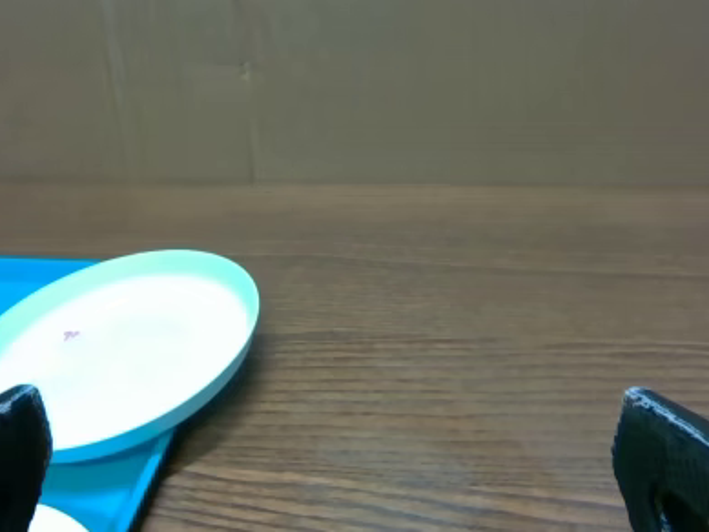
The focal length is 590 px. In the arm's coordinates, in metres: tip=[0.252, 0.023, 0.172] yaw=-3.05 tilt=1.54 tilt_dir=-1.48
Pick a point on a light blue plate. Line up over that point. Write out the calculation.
Light blue plate: at (88, 301)
Spot straight below the gripper: below the image
Error right in the image ≈ -0.180 m
Error up in the image ≈ 0.279 m
Image right, in the arm's axes = (cos(yaw), sin(yaw)) = (cos(-3.05), sin(-3.05)) = (-0.996, -0.091)
Image up, in the arm's axes = (-sin(yaw), cos(yaw)) = (0.091, -0.996)
Move = error right * image right + error up * image up = -0.180 * (-0.996, -0.091) + 0.279 * (0.091, -0.996) = (0.205, -0.262) m
Target = tip + move = (0.252, 0.023) + (0.205, -0.262) = (0.457, -0.239) m
Distance to move = sqrt(0.205^2 + (-0.262)^2) = 0.333 m
Lined up before moving (within 0.02 m)? 0.333 >= 0.02, so no
